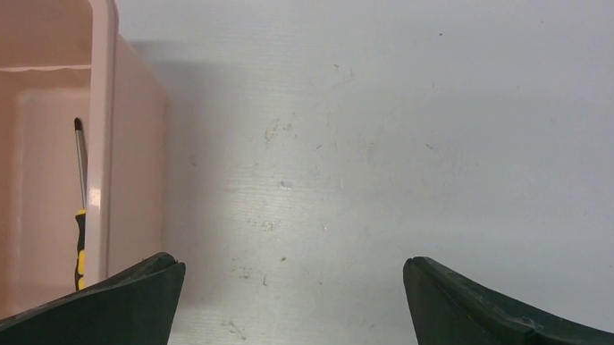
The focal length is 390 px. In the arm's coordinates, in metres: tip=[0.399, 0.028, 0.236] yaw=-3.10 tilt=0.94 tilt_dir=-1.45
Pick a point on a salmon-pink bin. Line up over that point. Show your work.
Salmon-pink bin: pixel (32, 64)
Going straight down, the gripper lands at: (320, 248)
Offset right in the picture ≈ -0.273 m
Offset up in the picture ≈ 0.175 m
Picture right, in the arm's axes = (cos(yaw), sin(yaw)) = (cos(-3.10), sin(-3.10)) = (-0.999, -0.042)
Picture up, in the arm's axes = (-sin(yaw), cos(yaw)) = (0.042, -0.999)
Move = offset right * picture right + offset up * picture up = -0.273 * (-0.999, -0.042) + 0.175 * (0.042, -0.999) = (0.280, -0.163) m
Target = tip + move = (0.399, 0.028) + (0.280, -0.163) = (0.679, -0.135) m
Length of the move = sqrt(0.280^2 + (-0.163)^2) = 0.324 m
Lined up before the move (within 0.02 m)? 0.324 >= 0.02, so no
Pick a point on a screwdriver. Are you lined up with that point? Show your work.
Screwdriver: pixel (77, 121)
Going straight down, the gripper lands at: (320, 248)
Offset right in the picture ≈ -0.253 m
Offset up in the picture ≈ 0.132 m
Picture right, in the arm's axes = (cos(yaw), sin(yaw)) = (cos(-3.10), sin(-3.10)) = (-0.999, -0.042)
Picture up, in the arm's axes = (-sin(yaw), cos(yaw)) = (0.042, -0.999)
Move = offset right * picture right + offset up * picture up = -0.253 * (-0.999, -0.042) + 0.132 * (0.042, -0.999) = (0.258, -0.121) m
Target = tip + move = (0.399, 0.028) + (0.258, -0.121) = (0.657, -0.093) m
Length of the move = sqrt(0.258^2 + (-0.121)^2) = 0.285 m
Lined up (within 0.02 m)? 0.285 >= 0.02, so no
